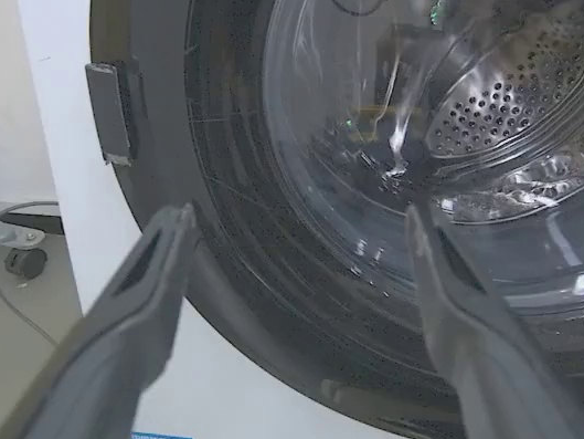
How much distance separates the camera from the point at 487,55 in mm? A rough figure will do. Roughly 347 millimeters from the viewpoint.
Camera-wise, the point at 369,185 or the point at 556,34, which is closer? The point at 556,34 is nearer.
depth of the point at 113,103
Report lengths in mm. A rough figure will do. Looks like 302 millimeters.
How far is the point at 556,34 from the point at 357,23 in mm? A rough figure will do. About 129 millimeters.
Find the depth of the point at 357,23. Report lengths in mm. A rough figure will do. 338 millimeters from the camera.
